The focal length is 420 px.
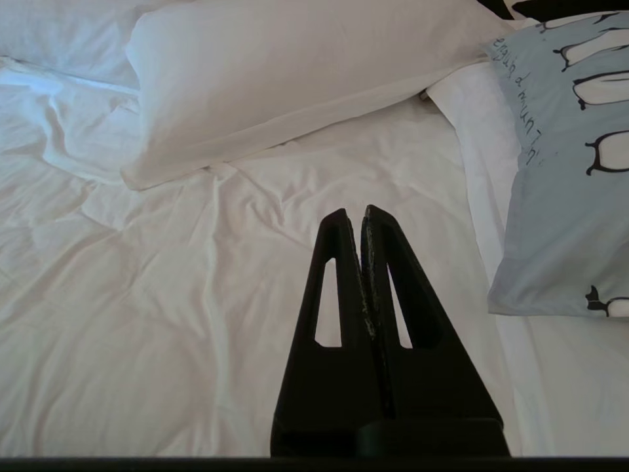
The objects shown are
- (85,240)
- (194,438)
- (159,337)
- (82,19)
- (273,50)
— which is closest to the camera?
(194,438)

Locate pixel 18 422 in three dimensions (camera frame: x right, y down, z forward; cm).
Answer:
(-28.3, 17.8, 40.9)

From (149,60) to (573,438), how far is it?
0.81 meters

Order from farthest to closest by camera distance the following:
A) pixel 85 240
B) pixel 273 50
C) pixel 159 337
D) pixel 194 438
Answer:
pixel 273 50 > pixel 85 240 > pixel 159 337 > pixel 194 438

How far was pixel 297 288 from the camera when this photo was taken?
515 mm

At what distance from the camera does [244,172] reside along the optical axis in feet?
2.23

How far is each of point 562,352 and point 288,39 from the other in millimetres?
601

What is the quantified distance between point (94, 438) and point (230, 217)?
0.31 m

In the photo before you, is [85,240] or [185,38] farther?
[185,38]

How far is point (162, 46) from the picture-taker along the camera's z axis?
0.74 meters

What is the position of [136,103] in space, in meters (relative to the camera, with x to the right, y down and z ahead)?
(-0.359, -0.266, 0.862)

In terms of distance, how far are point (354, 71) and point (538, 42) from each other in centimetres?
28.7

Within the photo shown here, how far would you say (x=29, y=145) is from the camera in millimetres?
762

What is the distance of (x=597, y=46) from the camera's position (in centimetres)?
49.1

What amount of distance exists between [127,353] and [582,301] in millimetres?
434

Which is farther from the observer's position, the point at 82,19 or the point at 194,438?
the point at 82,19

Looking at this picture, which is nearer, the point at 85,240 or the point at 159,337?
the point at 159,337

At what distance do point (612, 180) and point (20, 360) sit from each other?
0.59 m

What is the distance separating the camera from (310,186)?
66.0cm

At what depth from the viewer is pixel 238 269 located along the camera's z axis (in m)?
0.54

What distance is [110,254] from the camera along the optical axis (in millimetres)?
560

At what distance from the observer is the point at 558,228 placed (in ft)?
1.15

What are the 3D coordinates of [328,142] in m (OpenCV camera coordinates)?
(0.024, -0.163, 0.739)
